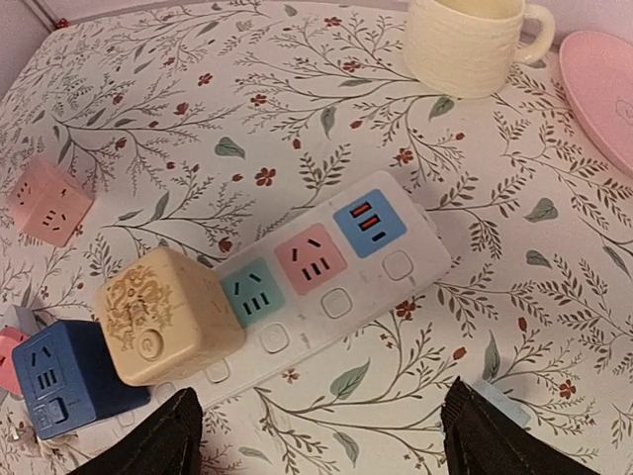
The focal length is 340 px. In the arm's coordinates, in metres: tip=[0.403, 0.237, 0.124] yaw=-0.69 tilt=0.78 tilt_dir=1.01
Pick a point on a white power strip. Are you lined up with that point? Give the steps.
White power strip: pixel (363, 251)
Going straight down, the gripper lands at: (345, 374)
Error right in the image: about 0.015 m
Error up in the image: about 0.073 m
Image right, in the arm's axes = (cos(yaw), sin(yaw)) = (cos(-0.69), sin(-0.69)) = (0.771, -0.637)
Image up, in the arm's axes = (-sin(yaw), cos(yaw)) = (0.637, 0.771)
Move = error right * image right + error up * image up = 0.015 * (0.771, -0.637) + 0.073 * (0.637, 0.771) = (0.058, 0.047) m
Goal = tip + move = (0.403, 0.237) + (0.058, 0.047) = (0.461, 0.284) m
Length of the move = sqrt(0.058^2 + 0.047^2) = 0.075 m
Lined up (within 0.02 m)? 0.075 >= 0.02, so no
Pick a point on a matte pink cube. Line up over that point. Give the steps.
Matte pink cube: pixel (49, 203)
Going straight down, the gripper lands at: (345, 374)
Error right in the image: about -0.247 m
Error up in the image: about 0.126 m
Image right, in the arm's axes = (cos(yaw), sin(yaw)) = (cos(-0.69), sin(-0.69)) = (0.771, -0.637)
Image up, in the arm's axes = (-sin(yaw), cos(yaw)) = (0.637, 0.771)
Move = error right * image right + error up * image up = -0.247 * (0.771, -0.637) + 0.126 * (0.637, 0.771) = (-0.110, 0.254) m
Goal = tip + move = (0.403, 0.237) + (-0.110, 0.254) = (0.293, 0.491) m
Length of the move = sqrt((-0.110)^2 + 0.254^2) = 0.277 m
Lined up before the move (within 0.02 m)? 0.277 >= 0.02, so no
